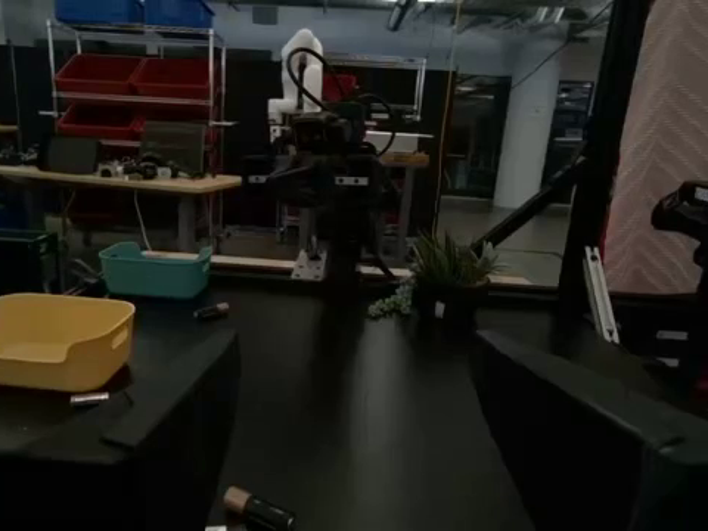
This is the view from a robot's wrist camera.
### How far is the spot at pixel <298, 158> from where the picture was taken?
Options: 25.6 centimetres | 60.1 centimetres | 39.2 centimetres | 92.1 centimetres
60.1 centimetres

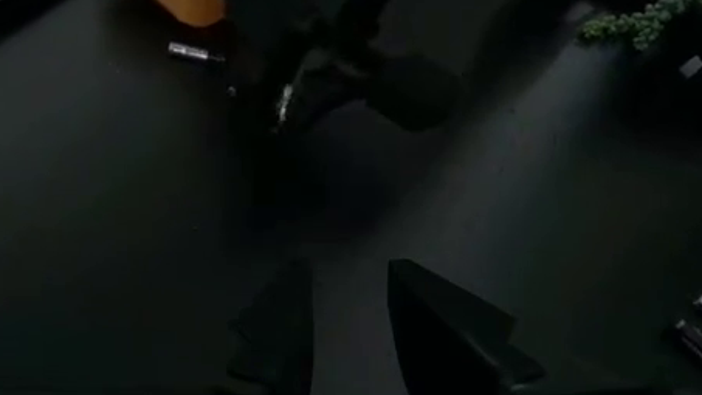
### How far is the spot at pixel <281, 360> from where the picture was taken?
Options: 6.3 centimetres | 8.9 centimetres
6.3 centimetres

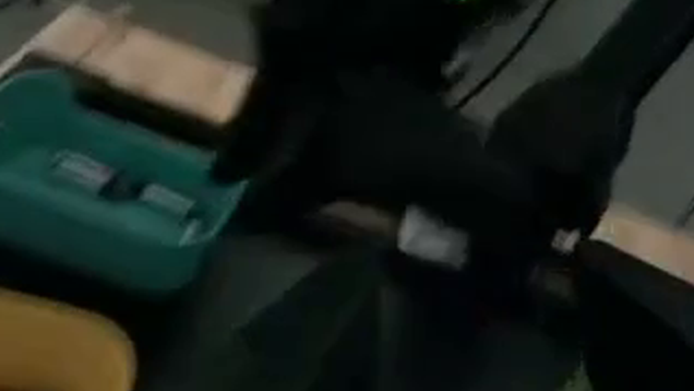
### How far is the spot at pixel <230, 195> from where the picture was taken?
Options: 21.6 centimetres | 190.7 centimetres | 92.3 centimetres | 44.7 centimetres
44.7 centimetres

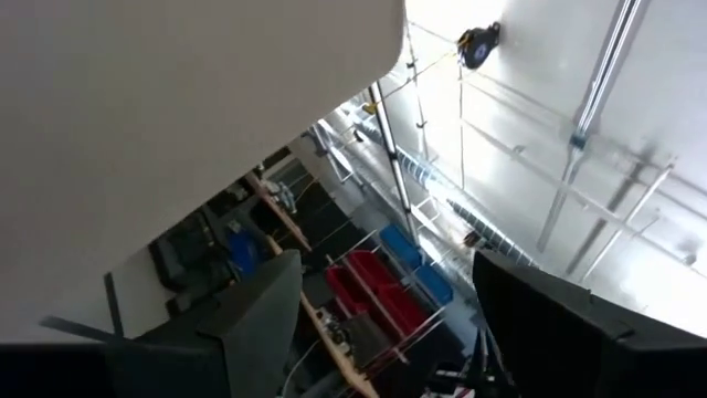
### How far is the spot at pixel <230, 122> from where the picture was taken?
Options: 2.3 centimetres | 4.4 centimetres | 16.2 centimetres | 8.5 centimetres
16.2 centimetres

